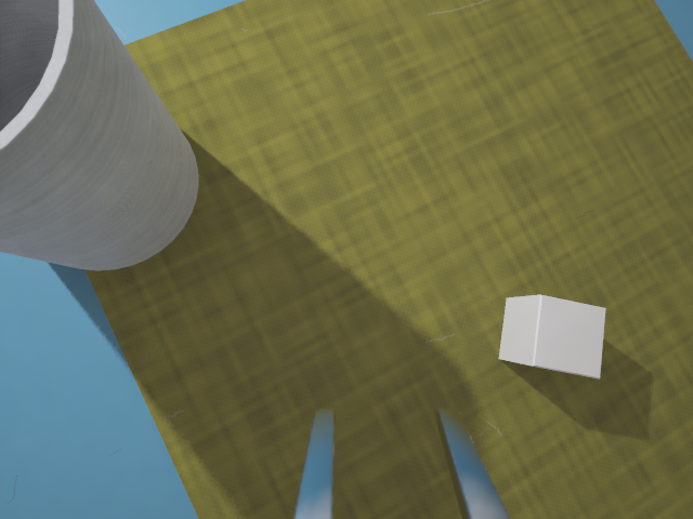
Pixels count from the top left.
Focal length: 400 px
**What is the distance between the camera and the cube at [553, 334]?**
17.2 cm

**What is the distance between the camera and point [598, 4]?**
23.6 cm

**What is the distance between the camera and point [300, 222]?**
19.9 cm

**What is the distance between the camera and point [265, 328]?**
19.0 cm

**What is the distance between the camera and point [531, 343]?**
17.4 cm

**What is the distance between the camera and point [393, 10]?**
22.1 cm

